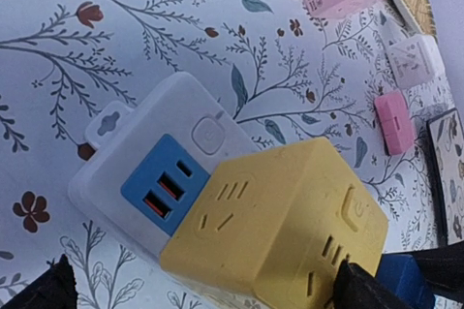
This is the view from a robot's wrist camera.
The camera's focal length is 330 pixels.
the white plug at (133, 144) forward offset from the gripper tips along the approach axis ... 4 cm
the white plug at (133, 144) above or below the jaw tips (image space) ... above
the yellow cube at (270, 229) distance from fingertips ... 3 cm
